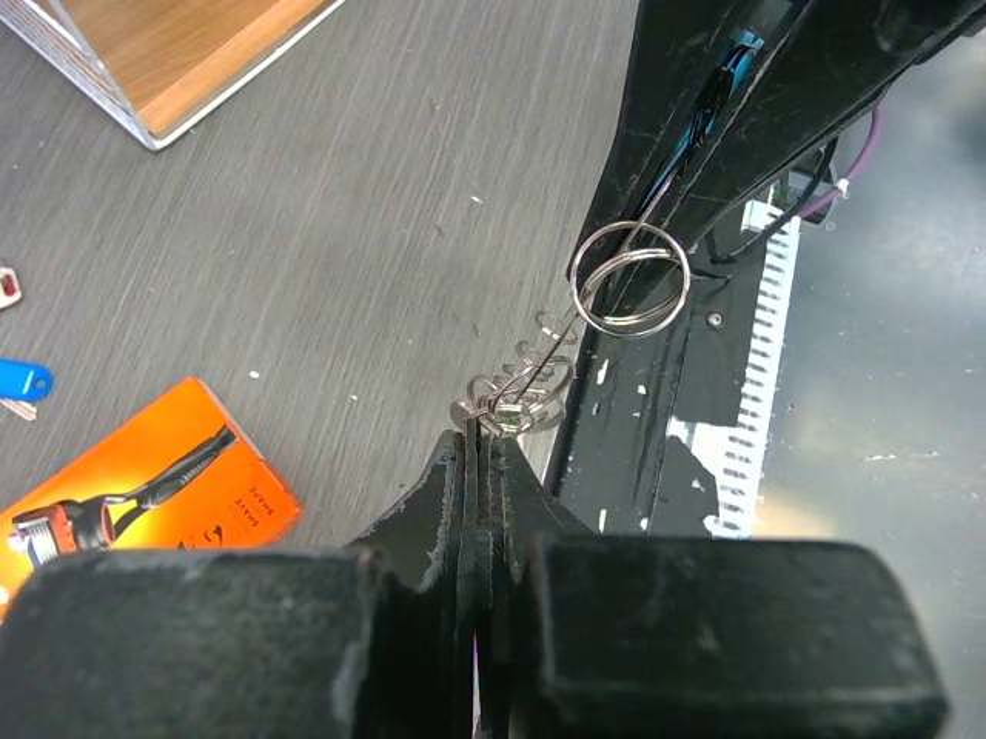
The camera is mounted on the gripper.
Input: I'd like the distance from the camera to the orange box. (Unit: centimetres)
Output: 33.0 cm from the camera.
